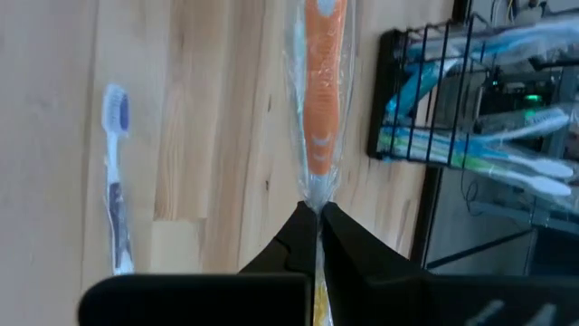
[INFO] more distant of the surface at [161, 163] / the surface at [379, 160]: the surface at [379, 160]
[INFO] sensor-to-surface at [117, 43] distance: 19.4cm
[INFO] distance camera to the surface at [38, 218]: 18.3cm
[INFO] greater camera distance (the surface at [40, 258], the surface at [547, 244]): the surface at [547, 244]
[INFO] camera depth of the surface at [193, 156]: 23.7cm
